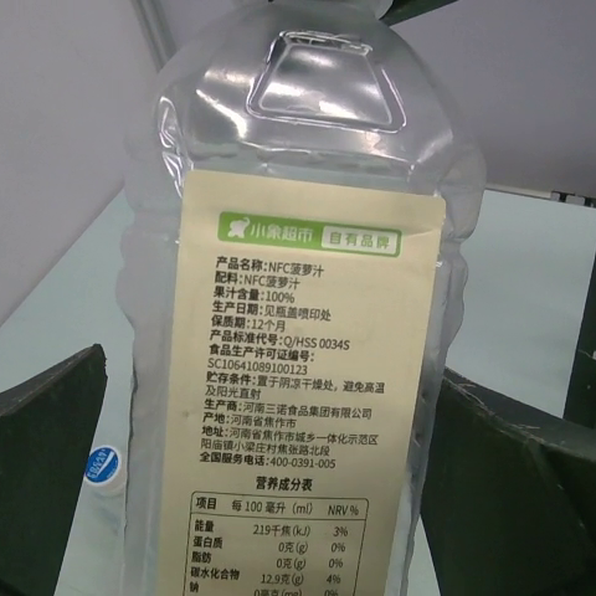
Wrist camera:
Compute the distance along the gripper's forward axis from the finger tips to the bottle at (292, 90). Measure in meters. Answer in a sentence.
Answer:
Along where the gripper points, the separation between its tips and the bottle at (292, 90) is 0.017 m.
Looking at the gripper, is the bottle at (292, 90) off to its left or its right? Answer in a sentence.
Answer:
Horizontally, the bottle at (292, 90) is offset from the gripper to the right.
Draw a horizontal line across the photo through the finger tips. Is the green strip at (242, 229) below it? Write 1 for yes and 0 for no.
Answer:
0.
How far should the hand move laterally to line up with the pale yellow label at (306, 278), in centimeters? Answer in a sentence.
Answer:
The lateral shift required before the jaws line up with the pale yellow label at (306, 278) is 1.3 cm to the right.
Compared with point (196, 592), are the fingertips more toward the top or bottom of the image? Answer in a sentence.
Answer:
The fingertips are nearer the top of the image than point (196, 592).
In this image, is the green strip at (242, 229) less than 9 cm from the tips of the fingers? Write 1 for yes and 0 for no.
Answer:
1
